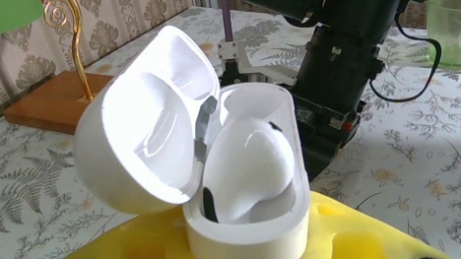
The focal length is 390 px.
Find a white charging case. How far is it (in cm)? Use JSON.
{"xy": [247, 228], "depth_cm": 5.8}
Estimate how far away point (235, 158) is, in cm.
6.4
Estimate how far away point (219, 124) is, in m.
0.085
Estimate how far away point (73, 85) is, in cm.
57.6
